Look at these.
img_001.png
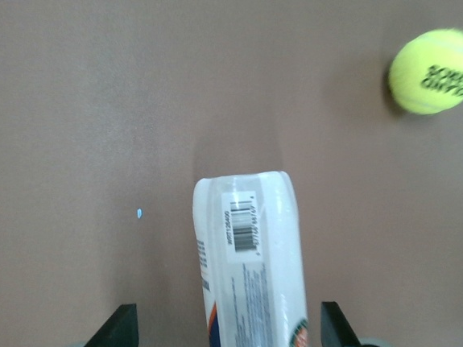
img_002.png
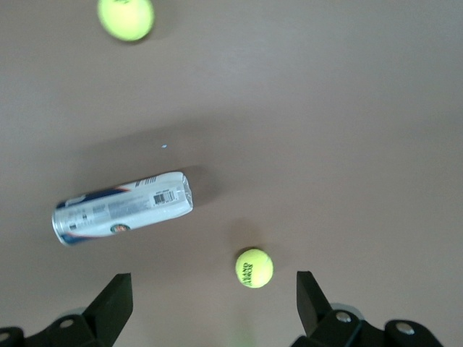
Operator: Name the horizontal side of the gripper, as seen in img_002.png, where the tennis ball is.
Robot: left
